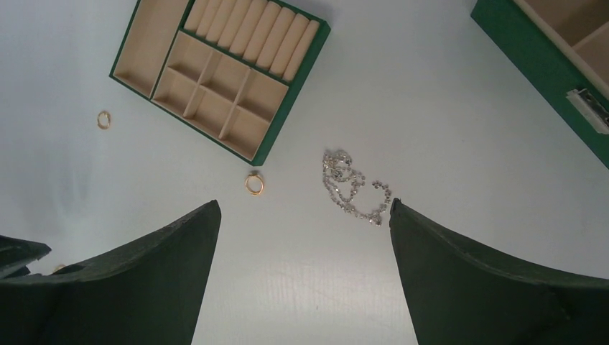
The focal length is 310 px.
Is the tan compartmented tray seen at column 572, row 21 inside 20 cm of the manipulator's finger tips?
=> no
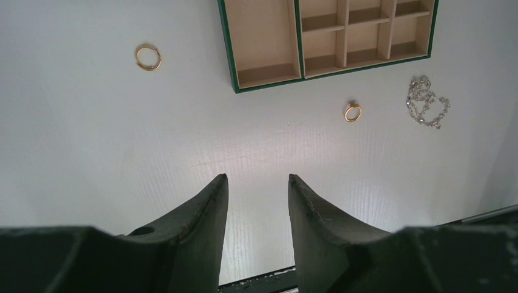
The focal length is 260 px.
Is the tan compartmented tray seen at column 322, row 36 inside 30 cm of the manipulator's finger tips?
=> yes
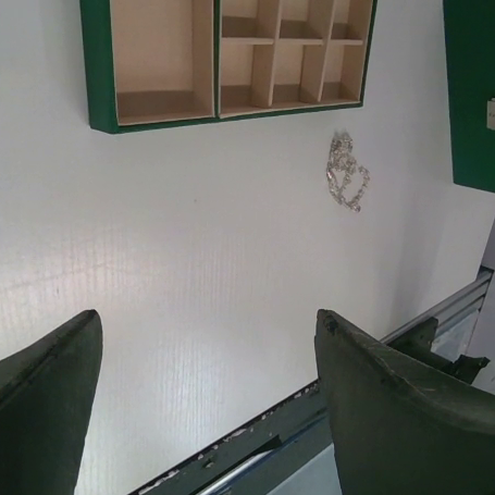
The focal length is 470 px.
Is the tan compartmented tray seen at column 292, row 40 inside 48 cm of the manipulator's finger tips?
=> yes
